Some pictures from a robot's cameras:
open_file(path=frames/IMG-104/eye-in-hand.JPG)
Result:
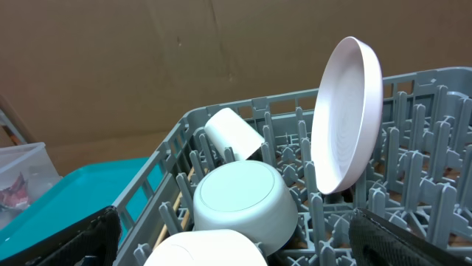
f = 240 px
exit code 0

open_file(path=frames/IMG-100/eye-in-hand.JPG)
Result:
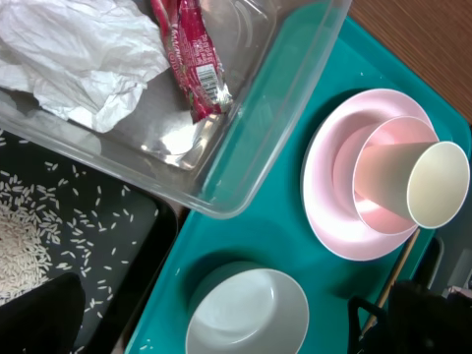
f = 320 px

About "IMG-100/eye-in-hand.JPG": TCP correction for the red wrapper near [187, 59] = left: 4.0 centimetres and up: 4.5 centimetres
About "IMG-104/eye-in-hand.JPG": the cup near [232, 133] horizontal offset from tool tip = left: 0.4 centimetres
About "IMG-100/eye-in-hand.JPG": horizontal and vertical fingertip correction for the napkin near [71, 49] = left: 10.4 centimetres and up: 5.7 centimetres
